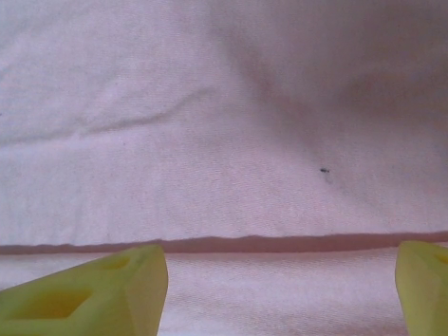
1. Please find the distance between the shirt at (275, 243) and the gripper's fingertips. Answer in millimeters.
58
